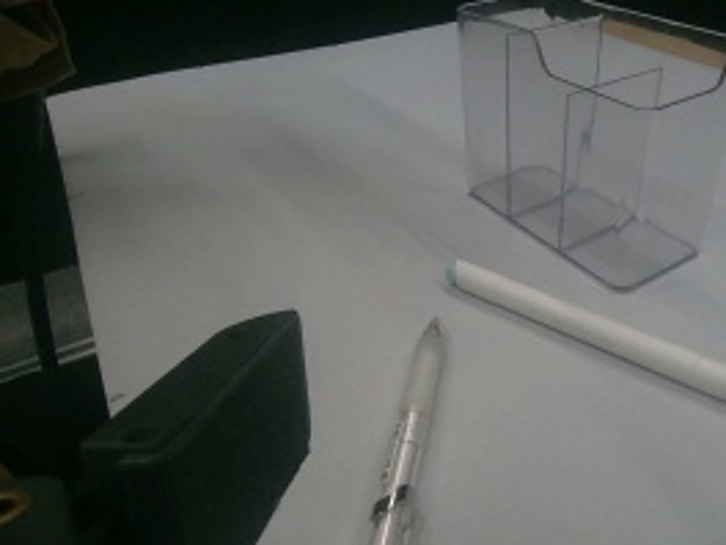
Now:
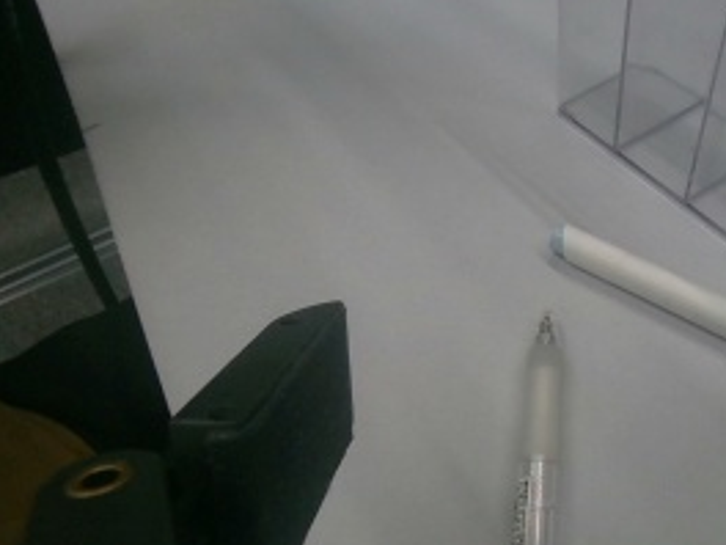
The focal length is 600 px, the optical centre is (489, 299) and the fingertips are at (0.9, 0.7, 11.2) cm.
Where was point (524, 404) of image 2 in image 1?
[408, 376]
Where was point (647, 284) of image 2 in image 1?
[517, 298]
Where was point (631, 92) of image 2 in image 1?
[517, 171]
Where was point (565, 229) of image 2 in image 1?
[457, 263]
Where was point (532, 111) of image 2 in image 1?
[447, 193]
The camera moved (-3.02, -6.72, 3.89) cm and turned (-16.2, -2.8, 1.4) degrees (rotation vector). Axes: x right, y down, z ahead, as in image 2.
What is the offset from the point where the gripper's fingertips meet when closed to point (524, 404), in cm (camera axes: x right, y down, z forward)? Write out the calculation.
In image 1: (408, 376)
Lens distortion: small
Corrected for the turn = (408, 376) rotated by (16.2, 2.8, -1.4) degrees = (437, 207)
Shift in y = 207 - 404 = -197 px
Pixels from centre = 207 - 299 = -92 px
Depth = (focal length * move down - pixels from centre * move ahead) / shift = (600 * (-6.72) - (-92) * 3.89) / (-197) = (-4032 - (-357.88)) / (-197) = -3674.12 / (-197) = 18.7 cm
Right of the camera = (x - centre x) * depth / focal length = (524 - 489) * 18.7 / 600 = 1.1 cm
Down from the camera = (y - centre y) * depth / focal length = (404 - 299) * 18.7 / 600 = 3.3 cm
From the fingertips = (right, down, depth) - fingertips = (1.1, 3.3, 18.7) - (0.9, 0.7, 11.2) = (0.2, 2.6, 7.5) cm
Is that point where the fingertips would close? no
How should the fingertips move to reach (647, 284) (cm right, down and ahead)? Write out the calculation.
In image 1: (517, 298)
Lens distortion: small
Corrected for the turn = (517, 298) rotated by (16.2, 2.8, -1.4) degrees = (546, 122)
Shift in y = 122 - 284 = -162 px
Pixels from centre = 122 - 299 = -177 px
Depth = (focal length * move down - pixels from centre * move ahead) / shift = (600 * (-6.72) - (-177) * 3.89) / (-162) = (-4032 - (-688.53)) / (-162) = -3343.47 / (-162) = 20.6 cm
Right of the camera = (x - centre x) * depth / focal length = (647 - 489) * 20.6 / 600 = 5.4 cm
Down from the camera = (y - centre y) * depth / focal length = (284 - 299) * 20.6 / 600 = -0.5 cm
From the fingertips = (right, down, depth) - fingertips = (5.4, -0.5, 20.6) - (0.9, 0.7, 11.2) = (4.5, -1.2, 9.4) cm
Is that point where the fingertips would close? no
